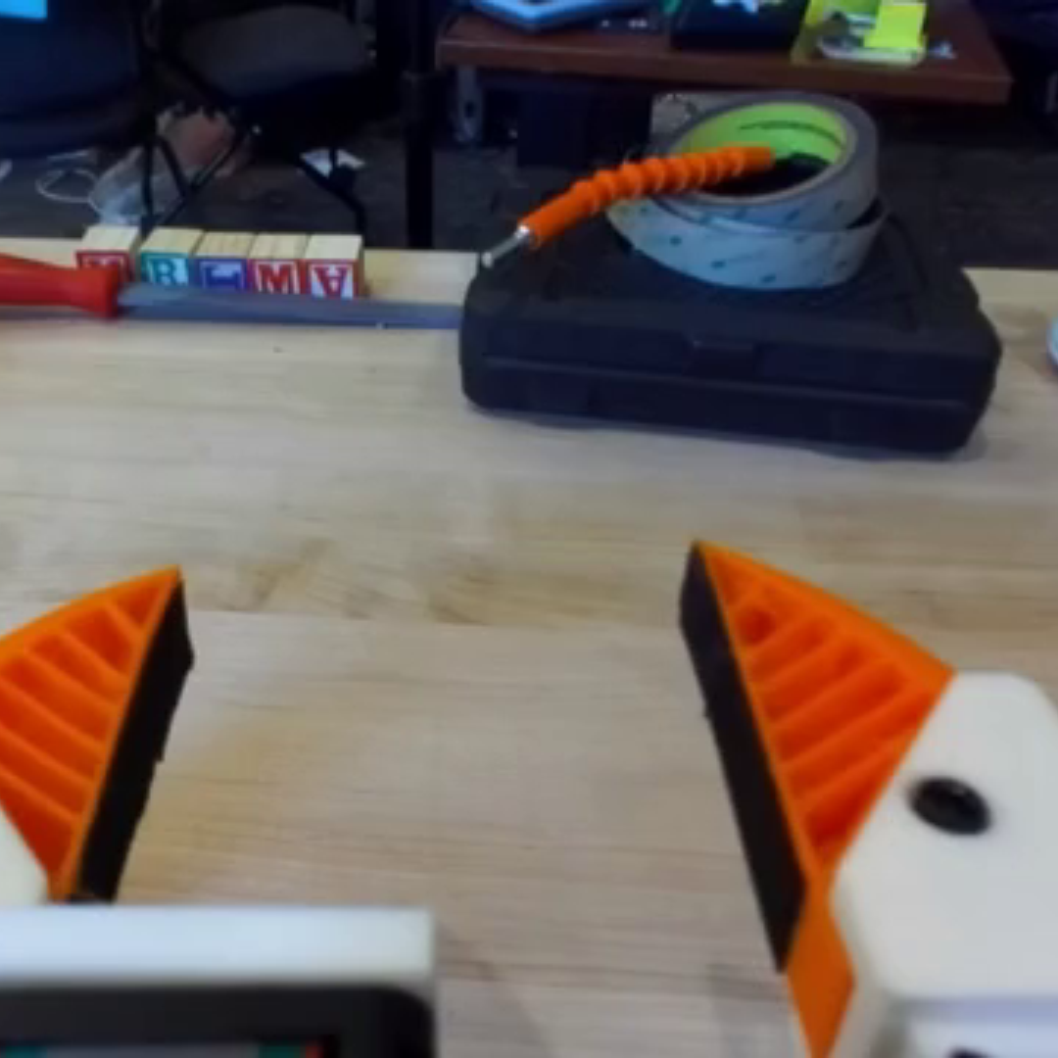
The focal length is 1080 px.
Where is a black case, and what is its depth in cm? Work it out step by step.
Location: (853, 365)
Edge pixels: (468, 293), (998, 344)
Size in pixels = sqrt((998 - 468)^2 + (344 - 293)^2) = 532 px
True size ≈ 22.3 cm
Distance = focal length * true size / size in pixels = 1080 * 22.3 / 532 = 45.3 cm
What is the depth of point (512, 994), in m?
0.29
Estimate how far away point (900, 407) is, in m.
0.46
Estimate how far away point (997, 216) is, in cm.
249.3
